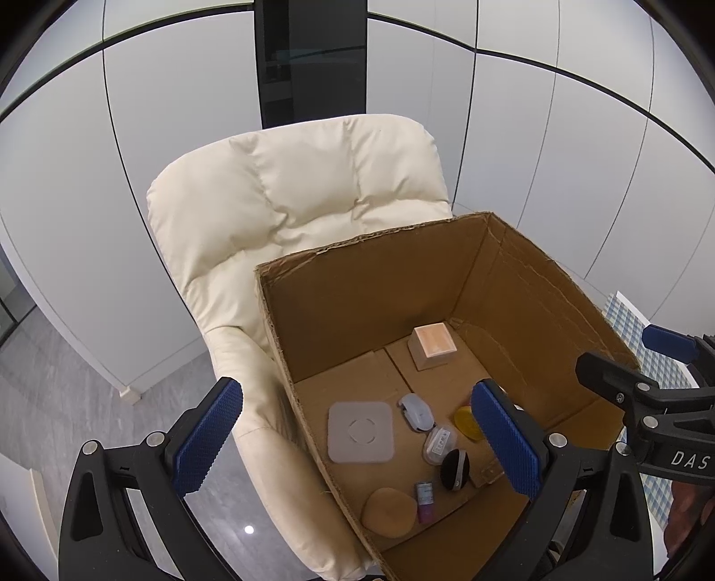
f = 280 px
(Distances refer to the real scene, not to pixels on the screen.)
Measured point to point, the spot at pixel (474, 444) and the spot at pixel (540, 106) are 1375 millimeters apart.
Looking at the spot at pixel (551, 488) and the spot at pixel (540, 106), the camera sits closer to the spot at pixel (551, 488).
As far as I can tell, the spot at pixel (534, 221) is 1163 millimeters from the camera.
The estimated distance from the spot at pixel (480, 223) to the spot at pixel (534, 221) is 1192 millimeters.
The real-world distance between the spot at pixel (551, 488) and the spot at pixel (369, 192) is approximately 477 millimeters.
